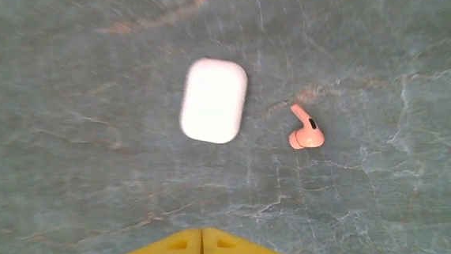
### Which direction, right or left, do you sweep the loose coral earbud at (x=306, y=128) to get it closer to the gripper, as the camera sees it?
Left

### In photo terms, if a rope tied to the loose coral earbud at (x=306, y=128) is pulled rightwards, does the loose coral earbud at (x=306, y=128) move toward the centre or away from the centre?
Away from the centre

